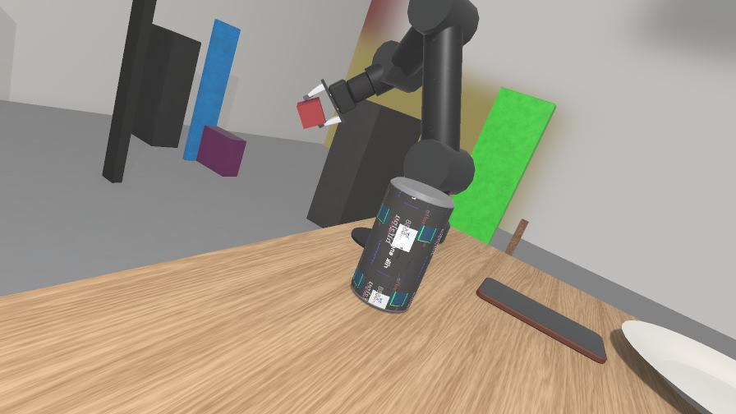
[request] What depth does the camera see point (546, 328) at?
[reply] 17.9 inches
[request] Depth estimate for point (407, 292), please.
[reply] 14.5 inches
[request] From this vantage point, how far off is the can located at (401, 244)?
[reply] 13.8 inches
[request] Depth estimate for the phone located at (544, 319), please.
[reply] 18.7 inches
[request] closer one? point (388, 273) / the block located at (310, 112)
[reply] point (388, 273)
